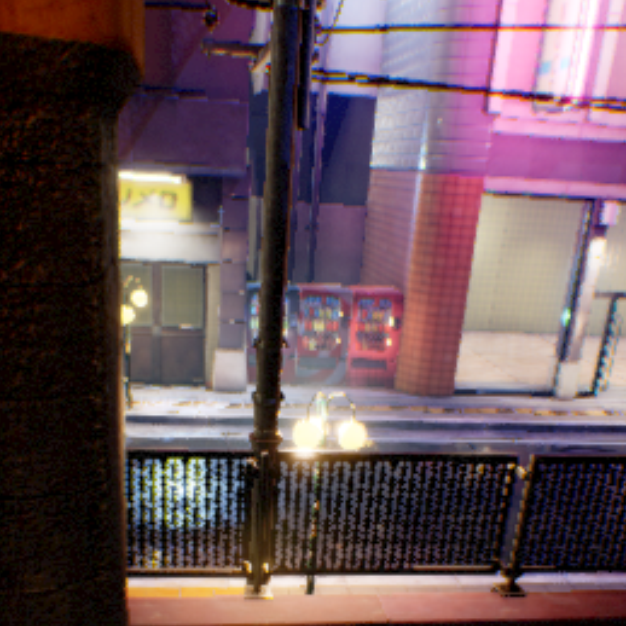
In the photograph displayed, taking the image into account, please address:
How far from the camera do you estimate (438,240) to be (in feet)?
54.3

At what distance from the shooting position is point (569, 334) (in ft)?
57.1

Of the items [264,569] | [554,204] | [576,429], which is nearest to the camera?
[264,569]

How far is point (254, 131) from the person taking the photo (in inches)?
1072

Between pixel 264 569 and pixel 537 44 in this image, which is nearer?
pixel 264 569

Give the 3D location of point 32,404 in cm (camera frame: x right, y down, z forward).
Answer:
(-103, 35, 282)

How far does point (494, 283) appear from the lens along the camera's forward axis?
24.7 meters

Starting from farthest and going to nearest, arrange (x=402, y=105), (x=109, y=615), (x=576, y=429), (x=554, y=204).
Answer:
(x=554, y=204) → (x=402, y=105) → (x=576, y=429) → (x=109, y=615)

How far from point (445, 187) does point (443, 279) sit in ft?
5.77

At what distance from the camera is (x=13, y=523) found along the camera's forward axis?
2866mm

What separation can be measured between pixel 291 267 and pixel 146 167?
6.77m

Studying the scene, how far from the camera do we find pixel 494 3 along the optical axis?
1584 cm

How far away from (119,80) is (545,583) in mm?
7947

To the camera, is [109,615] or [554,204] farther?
[554,204]

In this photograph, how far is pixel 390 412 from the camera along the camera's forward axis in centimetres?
1572

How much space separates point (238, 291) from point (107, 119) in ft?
41.8

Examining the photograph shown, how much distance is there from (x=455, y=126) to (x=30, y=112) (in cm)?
1426

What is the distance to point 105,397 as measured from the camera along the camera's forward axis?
120 inches

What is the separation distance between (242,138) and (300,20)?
354 inches

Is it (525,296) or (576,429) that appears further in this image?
(525,296)

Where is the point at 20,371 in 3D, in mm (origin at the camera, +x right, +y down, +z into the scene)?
(-1054, 222, 2790)

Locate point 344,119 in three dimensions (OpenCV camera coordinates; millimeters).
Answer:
(903, -5339, 24719)

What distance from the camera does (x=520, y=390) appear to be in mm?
18262
